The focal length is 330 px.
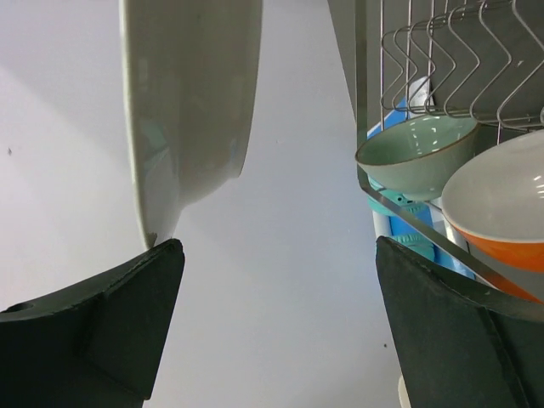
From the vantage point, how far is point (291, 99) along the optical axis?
729 mm

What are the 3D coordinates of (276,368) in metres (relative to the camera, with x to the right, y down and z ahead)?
(0.001, 0.301, 0.606)

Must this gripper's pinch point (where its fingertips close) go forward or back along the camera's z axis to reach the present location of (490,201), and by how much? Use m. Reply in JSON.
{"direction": "forward", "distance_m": 0.084}

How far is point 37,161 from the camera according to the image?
657mm

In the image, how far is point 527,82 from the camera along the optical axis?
28.7 centimetres

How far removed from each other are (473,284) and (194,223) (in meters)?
0.60

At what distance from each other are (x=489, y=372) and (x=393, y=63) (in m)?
0.53

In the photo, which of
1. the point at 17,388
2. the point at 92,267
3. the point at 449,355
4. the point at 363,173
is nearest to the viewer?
the point at 17,388

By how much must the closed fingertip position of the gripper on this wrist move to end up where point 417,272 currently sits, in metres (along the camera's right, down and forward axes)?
(0.043, 0.002, -0.046)

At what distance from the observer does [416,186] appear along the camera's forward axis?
12.27 inches

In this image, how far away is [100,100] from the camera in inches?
27.30

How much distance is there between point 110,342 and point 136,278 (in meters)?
0.02

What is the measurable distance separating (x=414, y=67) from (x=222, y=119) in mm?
408

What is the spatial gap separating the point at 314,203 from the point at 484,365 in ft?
2.01

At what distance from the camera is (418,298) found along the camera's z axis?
0.337 ft

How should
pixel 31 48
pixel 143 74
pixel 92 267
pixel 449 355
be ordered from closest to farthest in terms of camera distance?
pixel 449 355 → pixel 143 74 → pixel 92 267 → pixel 31 48

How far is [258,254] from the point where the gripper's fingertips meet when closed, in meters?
0.51

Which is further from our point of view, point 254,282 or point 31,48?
point 31,48

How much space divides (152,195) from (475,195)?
0.725 ft

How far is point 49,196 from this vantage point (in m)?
0.64

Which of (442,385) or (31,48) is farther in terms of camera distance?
(31,48)

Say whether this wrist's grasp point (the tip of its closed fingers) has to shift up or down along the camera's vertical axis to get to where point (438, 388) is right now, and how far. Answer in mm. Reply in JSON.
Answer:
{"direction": "down", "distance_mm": 31}

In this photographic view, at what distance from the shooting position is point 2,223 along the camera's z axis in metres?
0.63

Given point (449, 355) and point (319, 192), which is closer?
point (449, 355)

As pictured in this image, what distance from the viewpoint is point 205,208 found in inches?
25.99

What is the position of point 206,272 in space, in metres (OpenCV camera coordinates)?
(-0.134, 0.129, 0.634)

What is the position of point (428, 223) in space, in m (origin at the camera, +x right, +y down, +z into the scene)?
(0.207, 0.025, 0.449)
